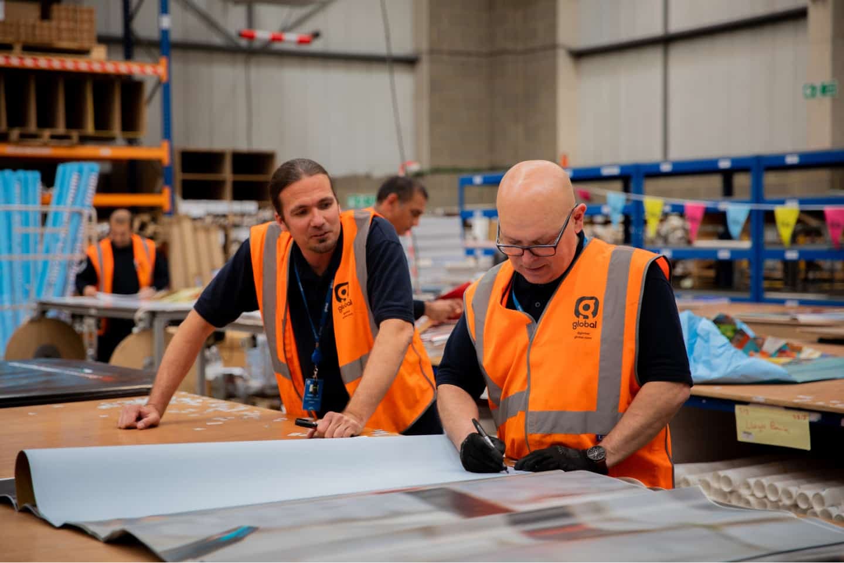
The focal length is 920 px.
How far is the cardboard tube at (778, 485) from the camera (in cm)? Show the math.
Endpoints: (750, 484), (810, 478)
Physical span ≈ 23.4 cm
Apparent span = sqrt((810 - 750)^2 + (484 - 478)^2) = 60 px
Depth = focal length * physical span / apparent span = 920 * 23.4 / 60 = 358.8 cm
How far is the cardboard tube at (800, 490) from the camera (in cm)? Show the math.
Endpoints: (767, 485), (843, 485)
Physical span ≈ 28.4 cm
Apparent span = 843 - 767 = 76 px
Depth = focal length * physical span / apparent span = 920 * 28.4 / 76 = 343.8 cm
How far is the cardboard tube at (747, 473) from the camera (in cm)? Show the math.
Endpoints: (713, 483), (796, 464)
Physical span ≈ 33.9 cm
Apparent span = sqrt((796 - 713)^2 + (483 - 464)^2) = 85 px
Depth = focal length * physical span / apparent span = 920 * 33.9 / 85 = 366.9 cm
